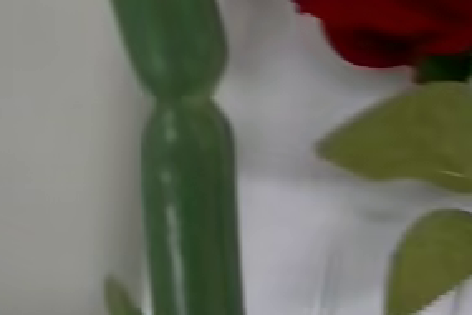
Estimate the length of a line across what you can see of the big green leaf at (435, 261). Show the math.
Actual span: about 2.8 cm
Edges: (412, 225), (452, 288)
Span in the image = sqrt((452 - 412)^2 + (288 - 225)^2) = 75 px
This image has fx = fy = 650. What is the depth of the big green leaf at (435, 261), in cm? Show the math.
Depth = focal length * actual span / span in the image = 650 * 2.8 / 75 = 24.3 cm
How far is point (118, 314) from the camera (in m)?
0.280
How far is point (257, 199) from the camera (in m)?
0.262
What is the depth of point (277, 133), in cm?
25.5
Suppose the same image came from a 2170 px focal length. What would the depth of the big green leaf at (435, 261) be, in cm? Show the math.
Depth = focal length * actual span / span in the image = 2170 * 2.8 / 75 = 81.0 cm
